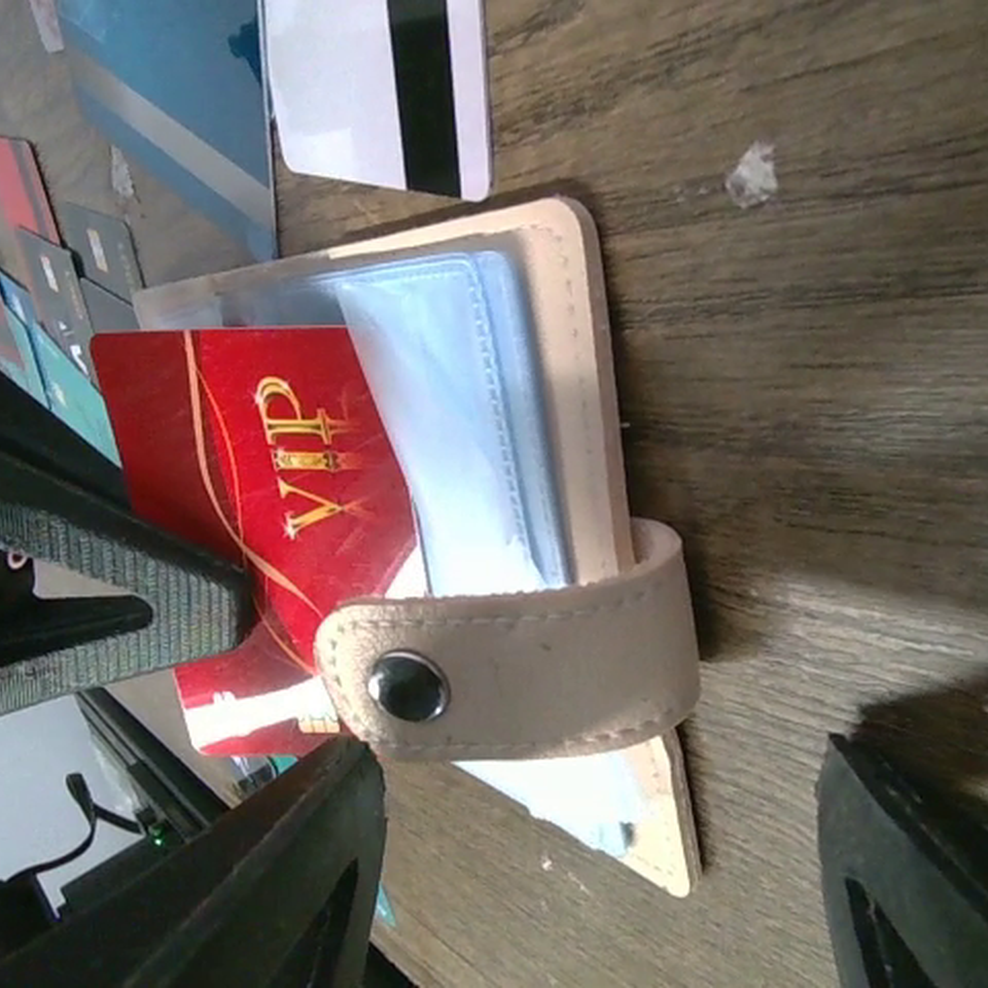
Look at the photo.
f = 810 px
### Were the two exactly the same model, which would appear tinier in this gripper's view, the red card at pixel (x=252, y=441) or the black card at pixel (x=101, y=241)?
the black card

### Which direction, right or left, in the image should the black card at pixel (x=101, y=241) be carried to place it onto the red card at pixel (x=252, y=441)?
right

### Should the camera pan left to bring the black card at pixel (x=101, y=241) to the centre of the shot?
yes

